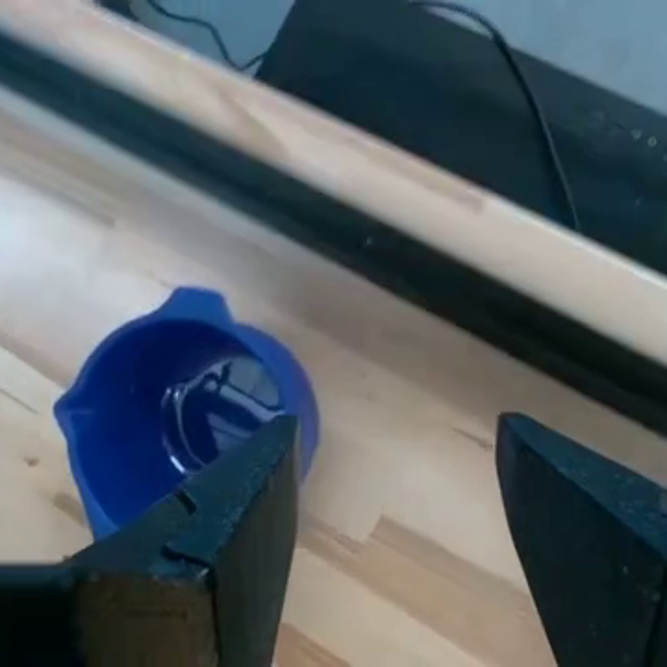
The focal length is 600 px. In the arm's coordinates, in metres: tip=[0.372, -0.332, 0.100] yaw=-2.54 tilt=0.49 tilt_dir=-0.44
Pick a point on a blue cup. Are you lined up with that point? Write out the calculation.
Blue cup: at (191, 378)
Spot straight below the gripper: (457, 406)
Error right in the picture ~ -0.094 m
Error up in the picture ~ 0.008 m
Picture right, in the arm's axes = (cos(yaw), sin(yaw)) = (cos(-2.54), sin(-2.54)) = (-0.824, -0.566)
Picture up, in the arm's axes = (-sin(yaw), cos(yaw)) = (0.566, -0.824)
Move = error right * picture right + error up * picture up = -0.094 * (-0.824, -0.566) + 0.008 * (0.566, -0.824) = (0.082, 0.047) m
Goal = tip + move = (0.372, -0.332) + (0.082, 0.047) = (0.454, -0.285) m
Length of the move = sqrt(0.082**2 + 0.047**2) = 0.095 m
Lined up (within 0.02 m)? 0.095 >= 0.02, so no
